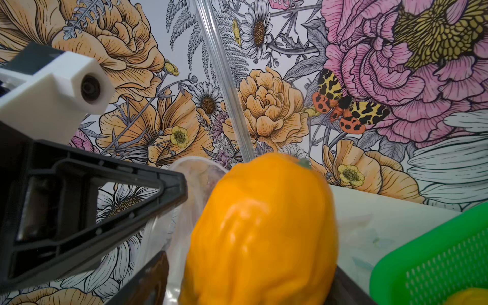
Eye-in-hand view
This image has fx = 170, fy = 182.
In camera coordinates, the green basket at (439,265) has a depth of 208 mm.
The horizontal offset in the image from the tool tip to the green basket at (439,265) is 244 mm right.
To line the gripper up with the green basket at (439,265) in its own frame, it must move 112 mm down.
